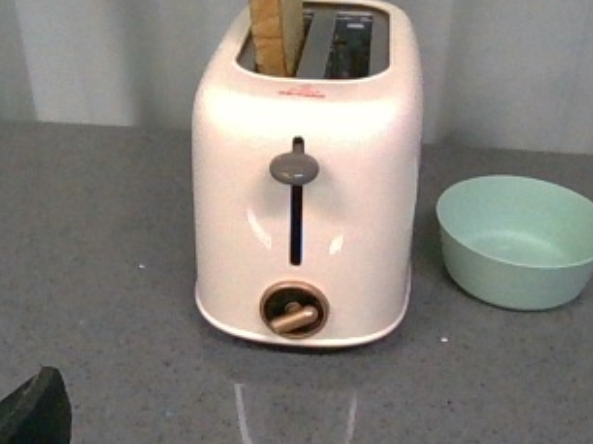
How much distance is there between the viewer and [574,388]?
1.480 ft

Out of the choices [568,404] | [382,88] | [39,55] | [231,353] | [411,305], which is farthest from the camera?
[39,55]

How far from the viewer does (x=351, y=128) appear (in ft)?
1.279

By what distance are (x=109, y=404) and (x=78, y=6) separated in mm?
402

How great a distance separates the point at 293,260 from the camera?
16.56 inches

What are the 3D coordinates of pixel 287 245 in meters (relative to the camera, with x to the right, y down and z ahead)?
(-0.005, 0.013, 0.419)

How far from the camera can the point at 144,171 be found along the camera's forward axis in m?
0.684

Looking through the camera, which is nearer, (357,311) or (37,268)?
(357,311)

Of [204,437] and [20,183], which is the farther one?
[20,183]

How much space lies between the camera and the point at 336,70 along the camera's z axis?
0.467 m

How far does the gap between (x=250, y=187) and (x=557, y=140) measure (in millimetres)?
431

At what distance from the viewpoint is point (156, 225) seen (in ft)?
1.974

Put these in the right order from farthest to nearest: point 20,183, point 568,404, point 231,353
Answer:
point 20,183 > point 231,353 > point 568,404

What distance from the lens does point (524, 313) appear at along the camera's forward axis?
0.513 meters

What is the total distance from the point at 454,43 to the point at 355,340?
35.2 cm

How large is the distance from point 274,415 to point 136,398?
79 millimetres

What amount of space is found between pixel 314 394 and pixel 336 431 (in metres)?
0.031

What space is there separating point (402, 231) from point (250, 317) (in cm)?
10.0

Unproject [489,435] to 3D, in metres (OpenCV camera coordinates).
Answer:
(0.105, 0.116, 0.418)

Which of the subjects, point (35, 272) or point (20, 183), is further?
point (20, 183)

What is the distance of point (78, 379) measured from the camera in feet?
1.474

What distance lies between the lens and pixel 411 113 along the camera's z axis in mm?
406

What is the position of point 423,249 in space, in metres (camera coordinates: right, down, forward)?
(0.095, 0.021, 0.579)
